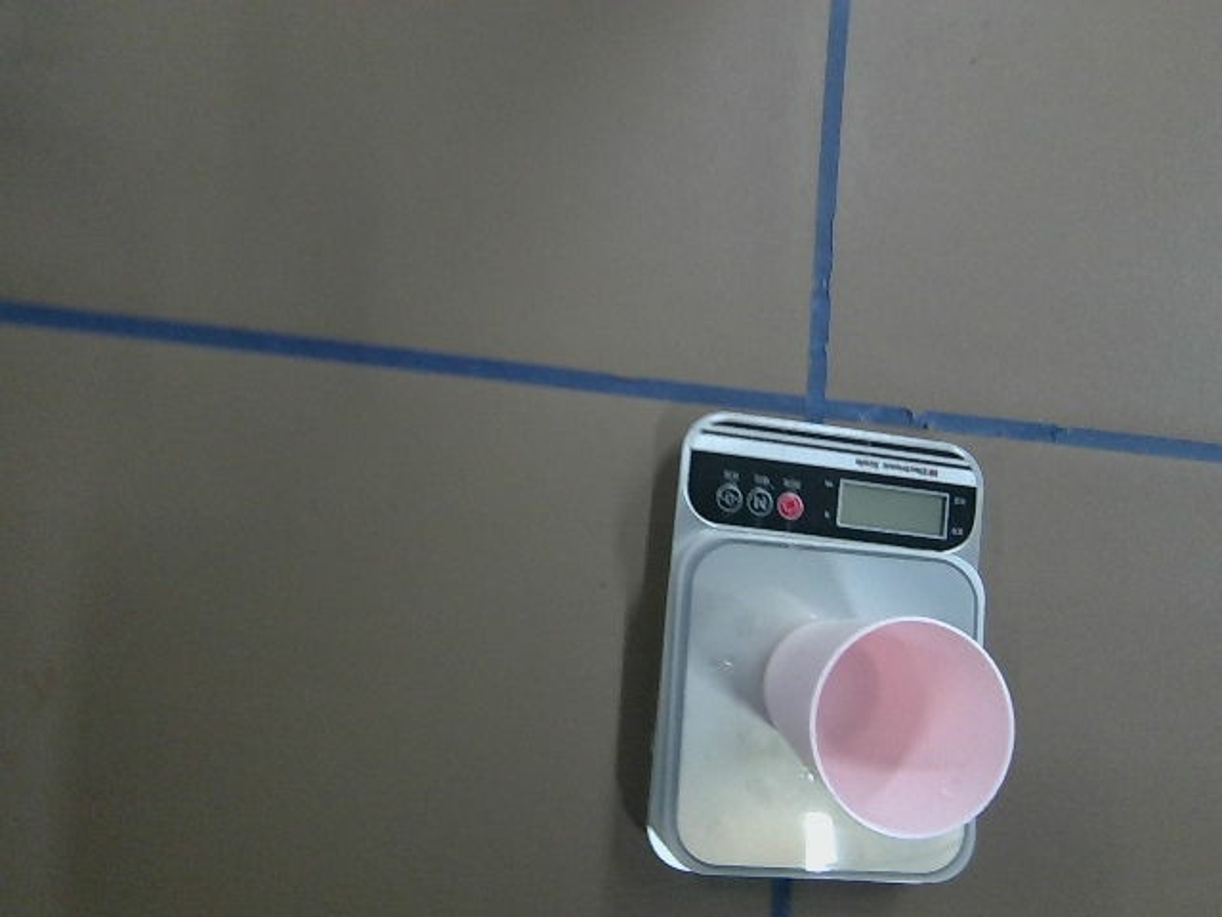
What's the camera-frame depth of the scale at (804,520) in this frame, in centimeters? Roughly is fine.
37 cm.

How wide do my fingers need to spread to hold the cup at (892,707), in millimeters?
Probably around 86 mm.

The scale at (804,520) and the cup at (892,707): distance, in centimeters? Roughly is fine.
Somewhere around 8 cm.

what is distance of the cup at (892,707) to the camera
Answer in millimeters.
Close to 358 mm.

